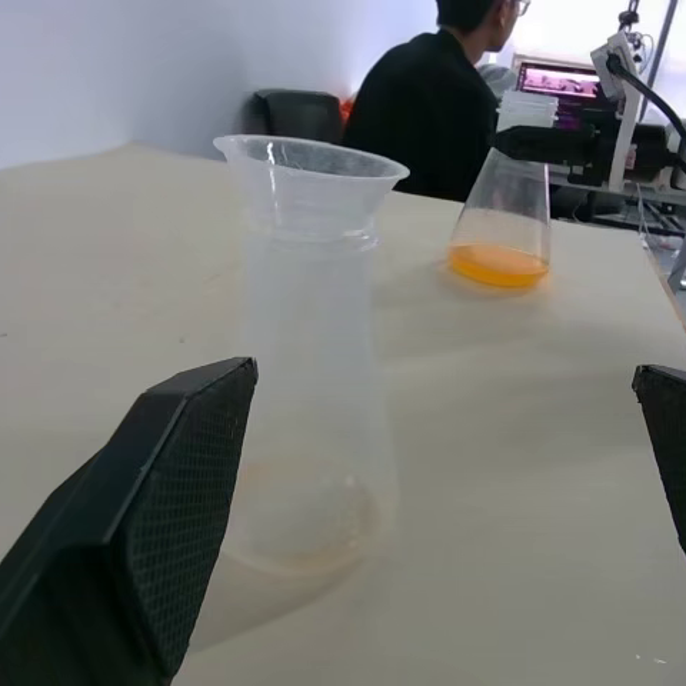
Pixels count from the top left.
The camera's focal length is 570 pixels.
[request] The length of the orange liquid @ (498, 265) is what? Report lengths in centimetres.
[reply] 8.2
